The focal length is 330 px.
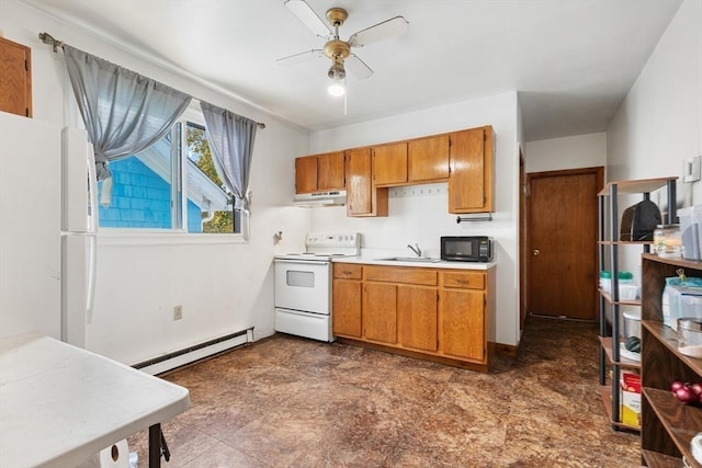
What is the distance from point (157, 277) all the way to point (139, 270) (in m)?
0.16

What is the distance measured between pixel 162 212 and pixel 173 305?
0.81m

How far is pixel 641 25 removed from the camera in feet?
7.23

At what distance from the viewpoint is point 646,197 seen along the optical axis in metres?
2.12

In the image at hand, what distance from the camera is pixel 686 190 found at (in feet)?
6.32

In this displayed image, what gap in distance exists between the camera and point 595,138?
439cm

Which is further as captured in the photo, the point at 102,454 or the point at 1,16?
the point at 1,16

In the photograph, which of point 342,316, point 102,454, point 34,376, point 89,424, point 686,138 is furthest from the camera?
point 342,316

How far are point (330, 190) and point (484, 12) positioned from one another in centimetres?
232

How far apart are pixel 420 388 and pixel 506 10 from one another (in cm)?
263

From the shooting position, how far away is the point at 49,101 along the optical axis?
2152mm

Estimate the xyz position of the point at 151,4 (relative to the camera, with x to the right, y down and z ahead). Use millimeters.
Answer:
(-1197, -1378, 2010)

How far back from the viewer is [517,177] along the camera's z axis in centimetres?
323

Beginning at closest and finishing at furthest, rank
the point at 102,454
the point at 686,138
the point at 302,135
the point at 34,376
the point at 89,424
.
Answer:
the point at 89,424 < the point at 34,376 < the point at 102,454 < the point at 686,138 < the point at 302,135

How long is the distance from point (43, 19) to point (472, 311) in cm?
365

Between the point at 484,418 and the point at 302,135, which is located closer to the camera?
the point at 484,418

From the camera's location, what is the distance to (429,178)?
3.33 m

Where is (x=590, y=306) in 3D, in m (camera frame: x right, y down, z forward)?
(3.24, 0.98, 4.52)

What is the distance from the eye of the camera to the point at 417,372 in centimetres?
284

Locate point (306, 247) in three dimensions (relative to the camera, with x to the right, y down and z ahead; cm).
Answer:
(-59, 17, 441)

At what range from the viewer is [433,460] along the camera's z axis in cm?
172

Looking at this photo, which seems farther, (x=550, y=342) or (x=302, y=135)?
(x=302, y=135)

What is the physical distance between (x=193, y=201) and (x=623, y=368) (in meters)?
3.55
